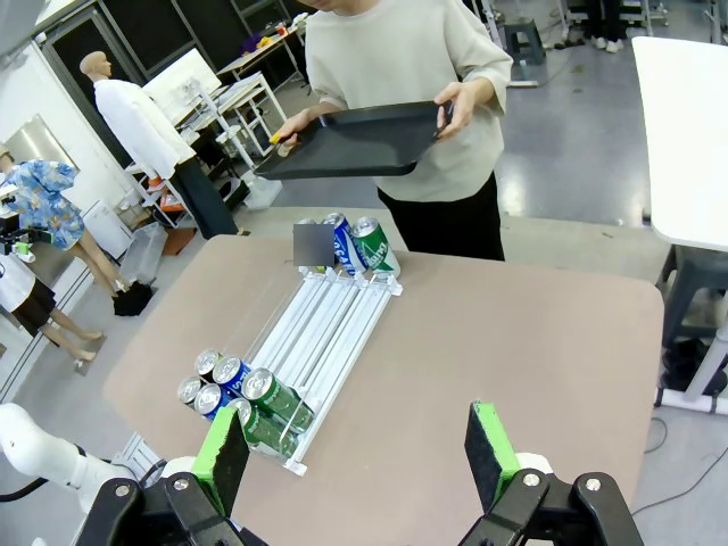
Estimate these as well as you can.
When point 112,237 and point 33,465 are compared by camera distance, the farther is point 112,237.
When point 309,344 and point 152,353 are compared by camera distance, the farther is point 152,353.
When point 604,254 and point 676,448 are compared by camera distance, the farther is point 604,254.
Point 688,266 lies at roughly 40 inches from the camera.
Point 152,353 and point 688,266 sit about 62 inches from each other.
The estimated distance from point 604,254 to point 309,344 is 58 inches.
